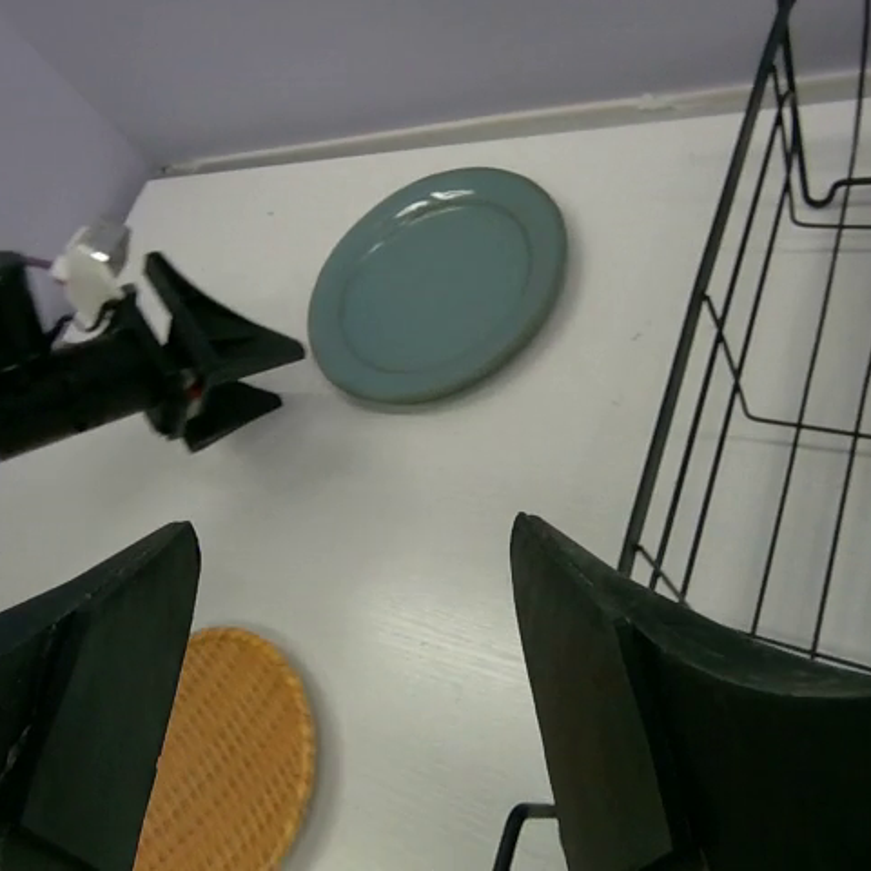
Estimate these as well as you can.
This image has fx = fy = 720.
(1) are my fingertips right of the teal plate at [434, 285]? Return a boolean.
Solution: False
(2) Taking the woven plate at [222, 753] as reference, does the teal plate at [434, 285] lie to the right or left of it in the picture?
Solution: Right
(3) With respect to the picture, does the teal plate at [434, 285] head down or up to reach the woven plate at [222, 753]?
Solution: Down
